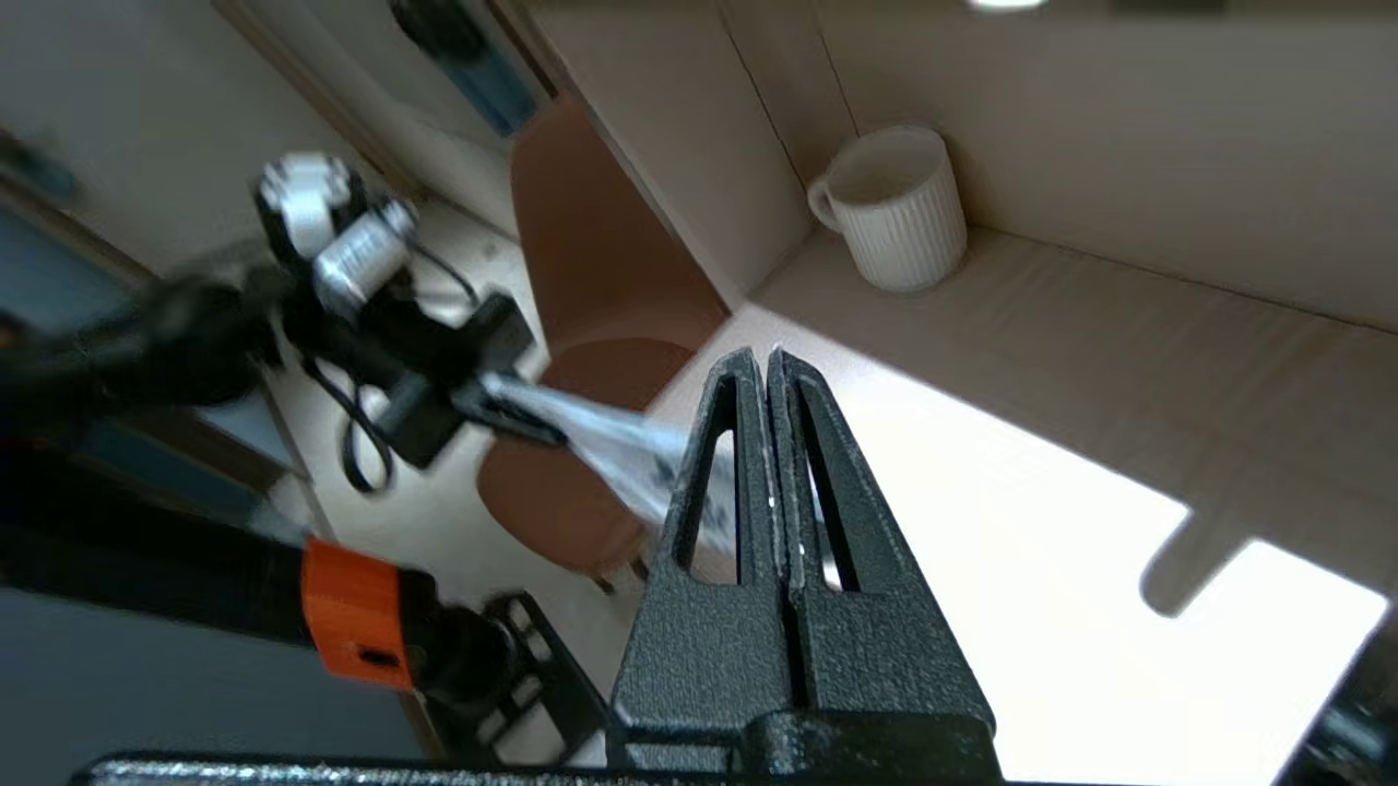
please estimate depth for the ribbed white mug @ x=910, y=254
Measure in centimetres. Approximately 53.8 centimetres.
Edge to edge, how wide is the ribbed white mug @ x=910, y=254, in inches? Approximately 3.7 inches.
